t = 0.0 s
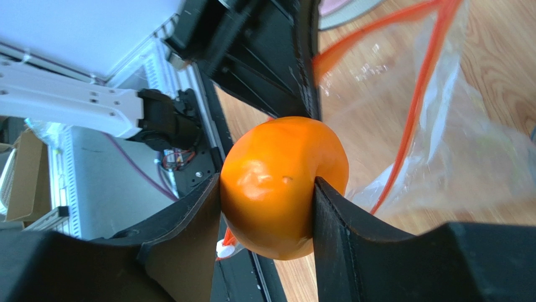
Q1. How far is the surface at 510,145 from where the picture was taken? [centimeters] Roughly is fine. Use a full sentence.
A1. The range from the camera to the surface at 510,145 is 31cm.

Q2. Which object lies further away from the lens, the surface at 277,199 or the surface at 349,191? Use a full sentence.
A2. Between the surface at 349,191 and the surface at 277,199, the one that lies farther from the camera is the surface at 349,191.

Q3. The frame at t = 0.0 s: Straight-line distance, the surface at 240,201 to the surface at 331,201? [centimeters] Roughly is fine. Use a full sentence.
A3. The estimated distance from the surface at 331,201 to the surface at 240,201 is 4cm.

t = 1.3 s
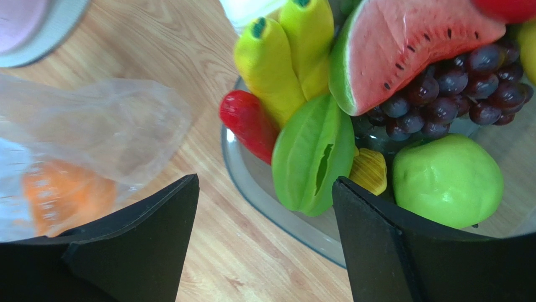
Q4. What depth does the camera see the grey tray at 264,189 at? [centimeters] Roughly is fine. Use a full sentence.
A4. The camera sees the grey tray at 264,189 at a depth of 23cm.

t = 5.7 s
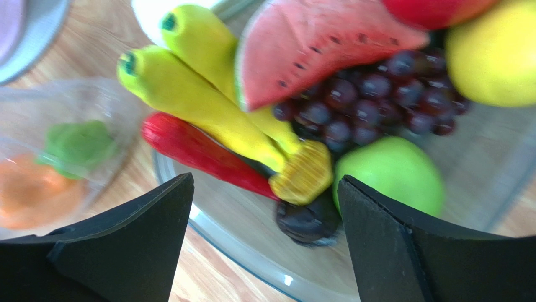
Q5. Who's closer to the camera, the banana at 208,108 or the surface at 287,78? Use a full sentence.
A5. When the banana at 208,108 and the surface at 287,78 are compared by distance to the camera, the closer is the surface at 287,78.

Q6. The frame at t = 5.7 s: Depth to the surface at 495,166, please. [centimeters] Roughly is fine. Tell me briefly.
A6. The surface at 495,166 lies at roughly 24cm from the camera.

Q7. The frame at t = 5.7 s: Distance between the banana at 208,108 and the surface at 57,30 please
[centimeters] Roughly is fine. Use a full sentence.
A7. The distance separating the banana at 208,108 and the surface at 57,30 is roughly 31cm.

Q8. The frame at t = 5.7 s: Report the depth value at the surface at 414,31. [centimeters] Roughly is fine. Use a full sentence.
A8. The surface at 414,31 has a depth from the camera of 19cm.

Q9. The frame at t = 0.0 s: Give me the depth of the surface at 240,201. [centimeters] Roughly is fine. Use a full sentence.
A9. The z-distance from the camera to the surface at 240,201 is 12cm.

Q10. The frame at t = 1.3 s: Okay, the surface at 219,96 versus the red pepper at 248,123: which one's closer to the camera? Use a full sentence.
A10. Measured from the camera, the closer of the surface at 219,96 and the red pepper at 248,123 is the red pepper at 248,123.

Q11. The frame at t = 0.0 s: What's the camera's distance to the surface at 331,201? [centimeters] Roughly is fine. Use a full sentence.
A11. Looking through the camera, the surface at 331,201 is about 10cm away.

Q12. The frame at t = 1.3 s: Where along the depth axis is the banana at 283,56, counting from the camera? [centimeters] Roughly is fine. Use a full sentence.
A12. Seen from the camera, the banana at 283,56 lies at a depth of 16cm.

